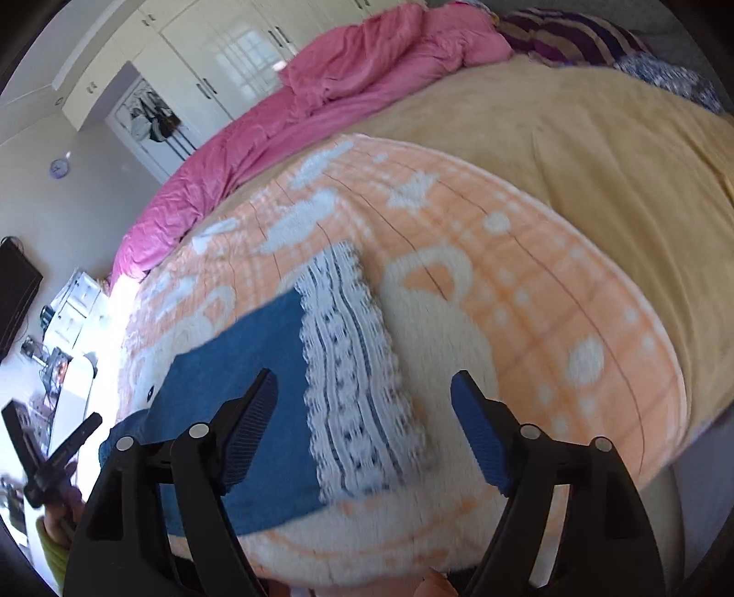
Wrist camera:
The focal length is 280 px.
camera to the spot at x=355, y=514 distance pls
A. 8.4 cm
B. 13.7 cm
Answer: B.
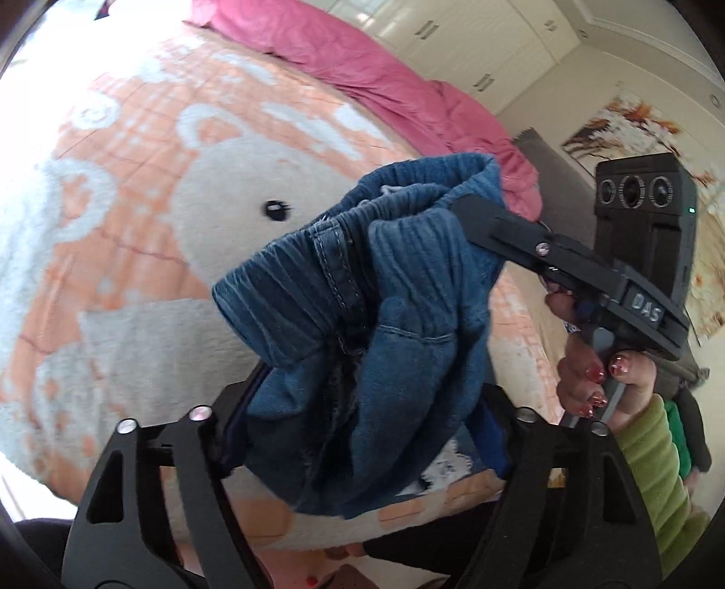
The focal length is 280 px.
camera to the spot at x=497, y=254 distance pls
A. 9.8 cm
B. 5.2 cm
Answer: A.
